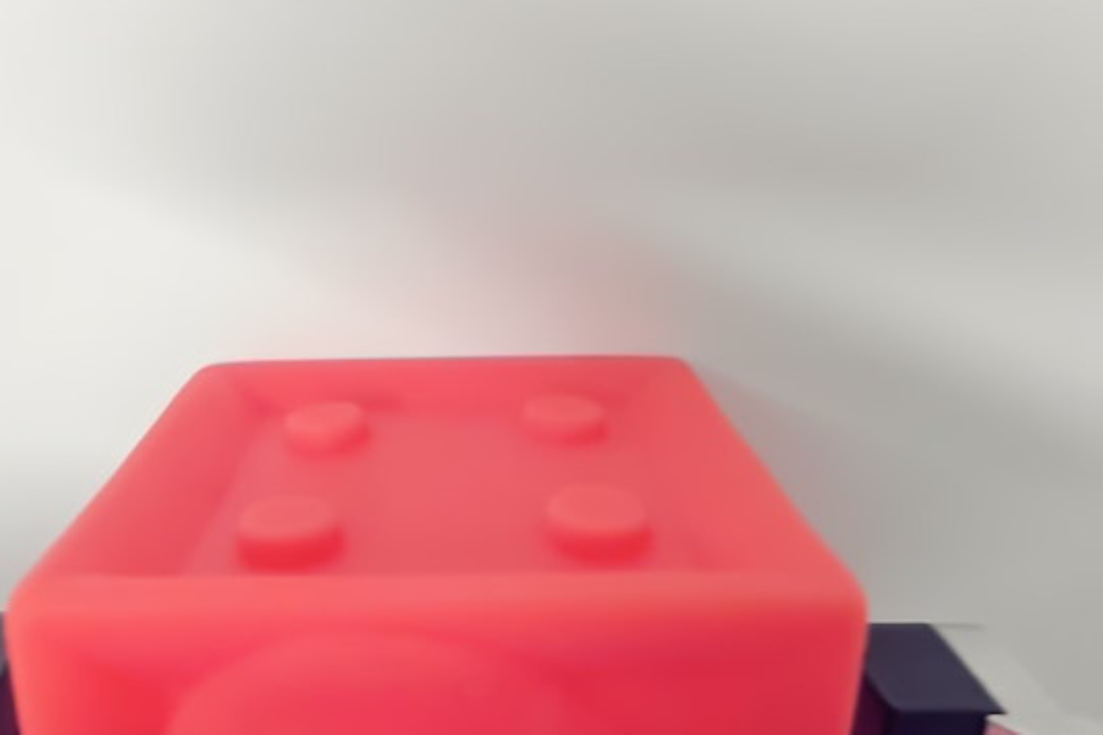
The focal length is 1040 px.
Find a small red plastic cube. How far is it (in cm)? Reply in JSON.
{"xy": [381, 610], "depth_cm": 6.8}
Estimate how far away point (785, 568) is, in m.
0.072
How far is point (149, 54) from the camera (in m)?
0.104
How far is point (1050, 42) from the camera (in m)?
0.104
